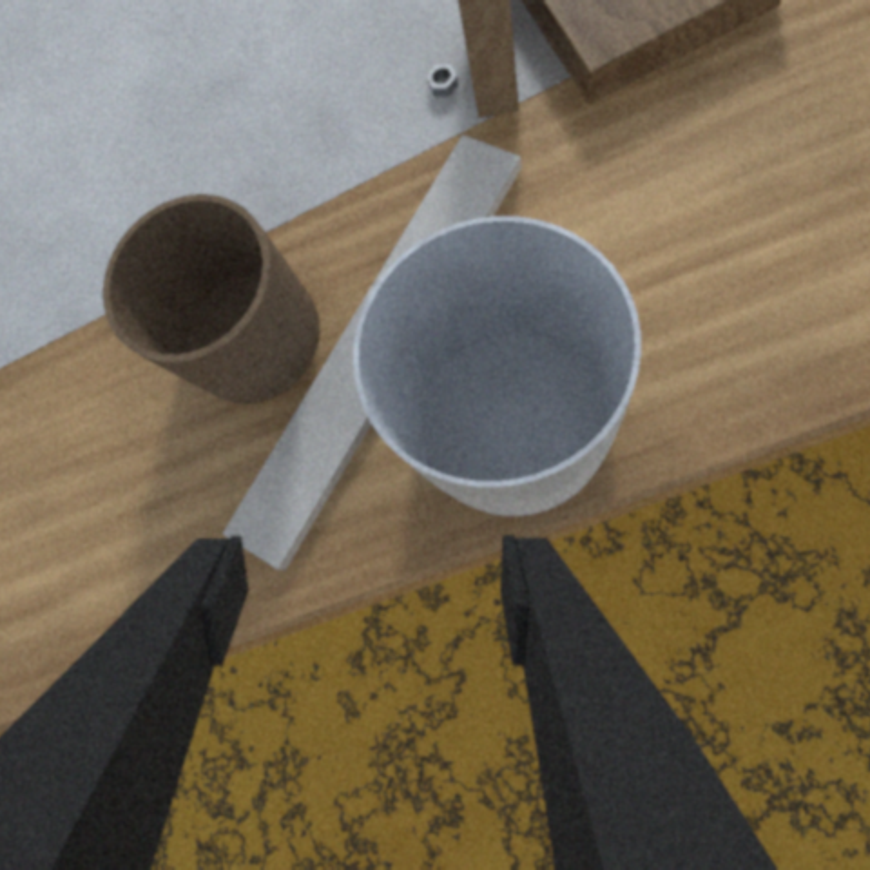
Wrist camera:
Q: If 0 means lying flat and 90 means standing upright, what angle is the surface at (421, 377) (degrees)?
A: 86
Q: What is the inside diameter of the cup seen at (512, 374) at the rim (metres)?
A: 0.06
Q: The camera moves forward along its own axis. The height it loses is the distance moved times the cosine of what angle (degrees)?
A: 17
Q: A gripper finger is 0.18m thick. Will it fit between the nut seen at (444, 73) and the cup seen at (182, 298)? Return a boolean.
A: false
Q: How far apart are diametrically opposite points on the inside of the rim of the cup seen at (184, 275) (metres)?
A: 0.05
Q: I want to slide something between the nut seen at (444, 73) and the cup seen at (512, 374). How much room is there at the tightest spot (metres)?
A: 0.09
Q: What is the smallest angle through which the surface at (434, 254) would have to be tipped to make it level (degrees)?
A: 90
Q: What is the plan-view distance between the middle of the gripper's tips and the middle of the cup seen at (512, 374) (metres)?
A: 0.05
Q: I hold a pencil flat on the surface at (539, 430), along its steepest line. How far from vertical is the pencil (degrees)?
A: 90
